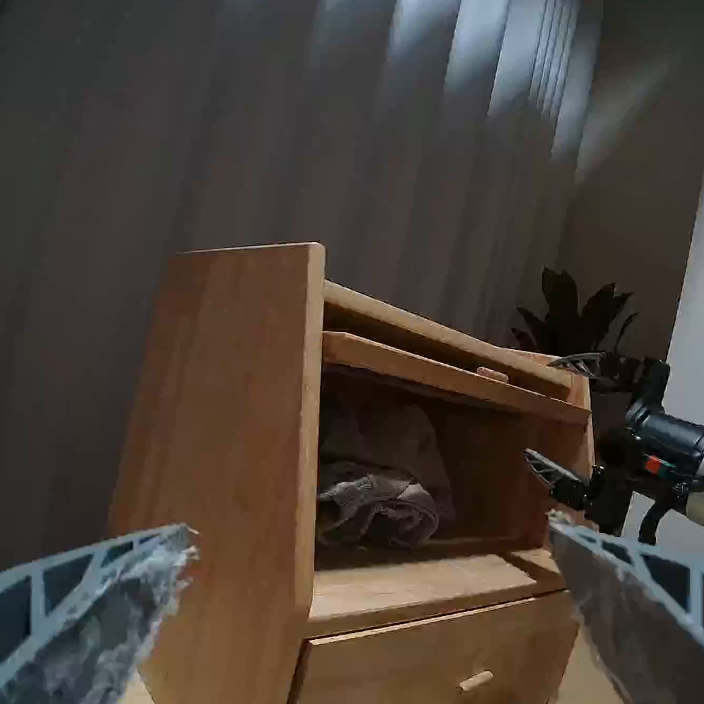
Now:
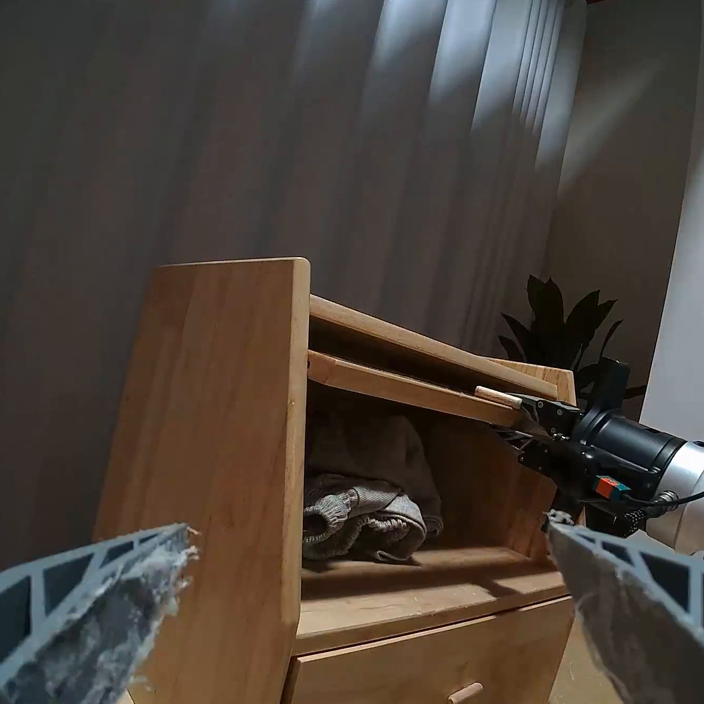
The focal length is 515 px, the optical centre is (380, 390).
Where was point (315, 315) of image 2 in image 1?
[330, 301]
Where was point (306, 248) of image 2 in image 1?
[320, 236]
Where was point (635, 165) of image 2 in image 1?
[652, 158]
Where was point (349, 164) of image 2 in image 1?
[363, 155]
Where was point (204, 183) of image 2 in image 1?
[219, 174]
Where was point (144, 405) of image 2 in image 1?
[159, 392]
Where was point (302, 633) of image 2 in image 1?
[314, 617]
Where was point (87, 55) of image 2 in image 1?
[103, 46]
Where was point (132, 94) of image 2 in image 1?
[148, 85]
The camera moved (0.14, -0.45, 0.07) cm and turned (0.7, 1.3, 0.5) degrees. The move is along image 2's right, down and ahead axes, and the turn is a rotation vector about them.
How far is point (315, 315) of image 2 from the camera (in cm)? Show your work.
Match in image 1: (330, 301)
Lens distortion: small
Corrected for the turn = (330, 301) rotated by (-0.7, -1.3, -0.5) degrees = (318, 308)
Shift in y = 308 - 315 = -7 px, too small to triangulate
Depth ≈ 35.9 cm
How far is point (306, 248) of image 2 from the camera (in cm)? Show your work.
Match in image 1: (320, 236)
Lens distortion: small
Corrected for the turn = (320, 236) rotated by (-0.7, -1.3, -0.5) degrees = (307, 243)
Shift in y = 243 - 248 = -5 px, too small to triangulate
Depth ≈ 125.4 cm
